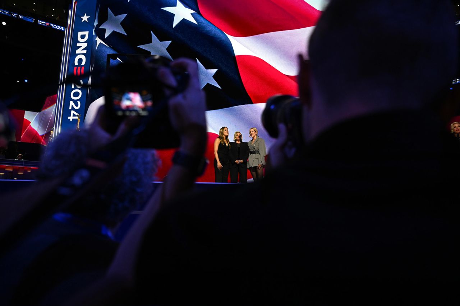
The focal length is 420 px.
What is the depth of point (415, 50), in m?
0.604
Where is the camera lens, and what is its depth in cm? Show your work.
Position in the image: (279, 112)
Endpoints: (266, 129), (293, 96)
Apparent size = √((293 − 266)² + (129 − 96)²) = 43 px
True size ≈ 9.5 cm
Distance = focal length × true size / apparent size = 420 × 9.5 / 43 = 92.8 cm
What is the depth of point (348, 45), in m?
0.616
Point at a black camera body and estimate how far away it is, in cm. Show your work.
Position in the image: (142, 98)
Endpoints: (123, 55), (164, 147)
Apparent size = √((164 − 123)² + (147 − 55)²) = 101 px
True size ≈ 17.3 cm
Distance = focal length × true size / apparent size = 420 × 17.3 / 101 = 71.9 cm
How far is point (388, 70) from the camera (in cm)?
60.0
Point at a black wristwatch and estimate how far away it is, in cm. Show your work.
Position in the image: (191, 163)
Endpoints: (173, 156), (205, 168)
Apparent size = √((205 − 173)² + (168 − 156)²) = 34 px
True size ≈ 6.0 cm
Distance = focal length × true size / apparent size = 420 × 6.0 / 34 = 74.1 cm
